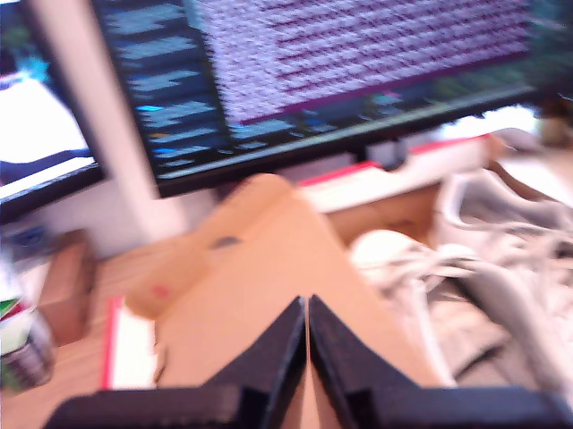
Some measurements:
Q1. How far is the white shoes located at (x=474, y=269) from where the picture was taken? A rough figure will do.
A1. The camera is 28 centimetres from the white shoes located at (x=474, y=269).

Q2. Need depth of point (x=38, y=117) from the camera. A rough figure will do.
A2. Looks like 43 centimetres.

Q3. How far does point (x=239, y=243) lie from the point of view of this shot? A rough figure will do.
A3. Roughly 42 centimetres.

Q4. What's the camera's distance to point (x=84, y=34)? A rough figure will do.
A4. It's 44 centimetres away.

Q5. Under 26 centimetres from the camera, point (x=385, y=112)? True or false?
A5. False.

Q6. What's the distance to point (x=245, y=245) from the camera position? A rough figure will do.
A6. The depth is 40 centimetres.

